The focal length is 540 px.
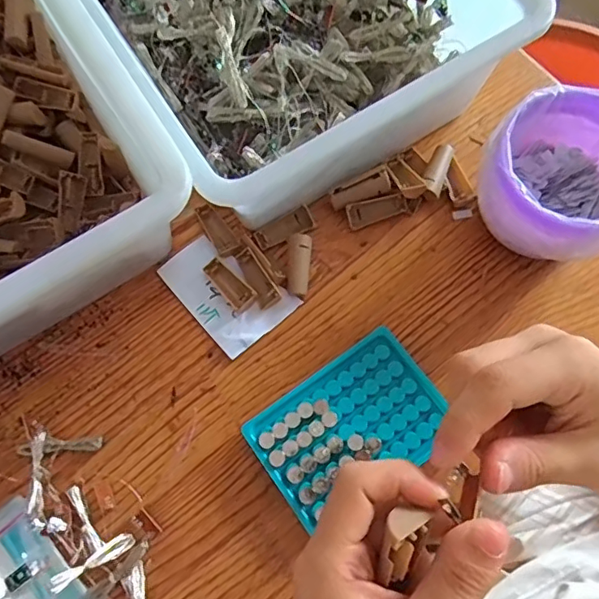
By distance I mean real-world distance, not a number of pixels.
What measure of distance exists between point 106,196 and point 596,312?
1.299 feet

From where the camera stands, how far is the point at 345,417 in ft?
1.27

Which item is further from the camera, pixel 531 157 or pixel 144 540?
pixel 531 157

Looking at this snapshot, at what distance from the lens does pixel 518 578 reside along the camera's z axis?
14.84 inches

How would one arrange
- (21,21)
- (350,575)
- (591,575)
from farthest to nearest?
(21,21)
(591,575)
(350,575)

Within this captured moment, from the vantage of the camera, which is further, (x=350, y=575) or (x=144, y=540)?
(x=144, y=540)

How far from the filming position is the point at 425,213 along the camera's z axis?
451 mm

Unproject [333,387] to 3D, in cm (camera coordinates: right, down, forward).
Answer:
(2.5, 6.5, 39.5)

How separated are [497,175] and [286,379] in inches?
8.38

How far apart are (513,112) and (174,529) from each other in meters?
0.38

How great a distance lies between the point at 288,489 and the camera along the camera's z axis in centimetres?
37.1

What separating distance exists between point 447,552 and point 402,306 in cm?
26.1

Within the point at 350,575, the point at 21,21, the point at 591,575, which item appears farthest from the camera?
the point at 21,21

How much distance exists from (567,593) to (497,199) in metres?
0.27

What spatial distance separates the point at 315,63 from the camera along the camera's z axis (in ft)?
1.38

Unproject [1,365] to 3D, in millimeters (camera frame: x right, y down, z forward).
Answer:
(-232, 51, 416)

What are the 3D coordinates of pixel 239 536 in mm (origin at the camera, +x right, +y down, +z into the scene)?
(-43, 168, 380)

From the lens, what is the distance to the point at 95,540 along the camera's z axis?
14.69 inches

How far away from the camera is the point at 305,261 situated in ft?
1.41

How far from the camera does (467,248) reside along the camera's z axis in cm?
44.2

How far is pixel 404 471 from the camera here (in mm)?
197

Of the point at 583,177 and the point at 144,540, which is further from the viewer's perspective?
the point at 583,177

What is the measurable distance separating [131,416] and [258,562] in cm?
14.1
